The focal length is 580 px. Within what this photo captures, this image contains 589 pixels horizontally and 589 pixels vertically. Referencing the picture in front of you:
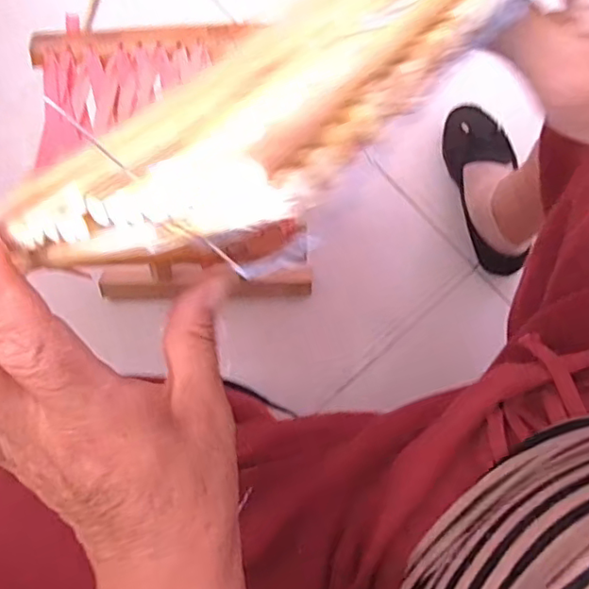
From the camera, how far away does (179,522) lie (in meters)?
0.21

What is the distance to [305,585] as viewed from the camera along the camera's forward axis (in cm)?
36.5

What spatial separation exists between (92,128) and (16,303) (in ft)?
1.48

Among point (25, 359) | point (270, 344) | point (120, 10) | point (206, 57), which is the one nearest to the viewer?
point (25, 359)

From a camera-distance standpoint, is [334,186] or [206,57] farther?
[334,186]

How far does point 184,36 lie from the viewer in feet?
1.88

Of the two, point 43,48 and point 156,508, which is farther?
point 43,48

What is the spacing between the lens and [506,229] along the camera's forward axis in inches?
26.40

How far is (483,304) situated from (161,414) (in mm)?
636

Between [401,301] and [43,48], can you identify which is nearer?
[43,48]

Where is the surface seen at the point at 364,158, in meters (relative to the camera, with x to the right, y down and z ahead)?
(0.097, -0.188, 0.790)

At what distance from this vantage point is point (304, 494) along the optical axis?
1.283ft

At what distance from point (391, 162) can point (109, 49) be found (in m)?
0.39

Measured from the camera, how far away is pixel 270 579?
0.36 metres

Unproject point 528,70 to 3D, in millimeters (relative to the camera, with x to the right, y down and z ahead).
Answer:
(84, -80, 202)

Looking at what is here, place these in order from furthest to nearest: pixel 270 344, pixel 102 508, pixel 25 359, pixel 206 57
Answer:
pixel 270 344 → pixel 206 57 → pixel 102 508 → pixel 25 359

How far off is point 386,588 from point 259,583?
0.08 m

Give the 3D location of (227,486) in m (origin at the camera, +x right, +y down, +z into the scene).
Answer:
(-0.026, 0.073, 0.227)

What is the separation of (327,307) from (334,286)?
0.096 feet

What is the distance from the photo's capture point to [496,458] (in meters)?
0.35

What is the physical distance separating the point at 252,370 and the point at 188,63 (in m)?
0.38

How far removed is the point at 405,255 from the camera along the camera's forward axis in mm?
777

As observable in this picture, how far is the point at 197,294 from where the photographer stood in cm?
22.9
